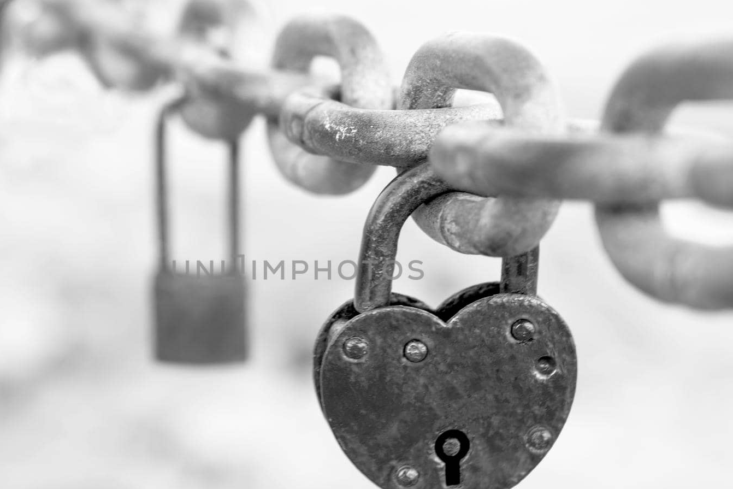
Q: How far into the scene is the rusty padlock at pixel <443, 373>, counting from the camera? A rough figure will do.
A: ~33 centimeters
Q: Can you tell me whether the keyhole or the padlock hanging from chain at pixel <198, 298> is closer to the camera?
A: the keyhole
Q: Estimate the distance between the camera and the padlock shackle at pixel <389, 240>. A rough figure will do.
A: ~33 centimeters
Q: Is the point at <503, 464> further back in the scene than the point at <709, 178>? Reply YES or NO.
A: YES
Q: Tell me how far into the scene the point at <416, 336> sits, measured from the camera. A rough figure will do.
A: ~33 centimeters
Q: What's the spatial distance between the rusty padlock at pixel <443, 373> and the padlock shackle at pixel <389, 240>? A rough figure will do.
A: ~3 centimeters
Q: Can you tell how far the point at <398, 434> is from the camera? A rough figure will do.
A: ~33 centimeters
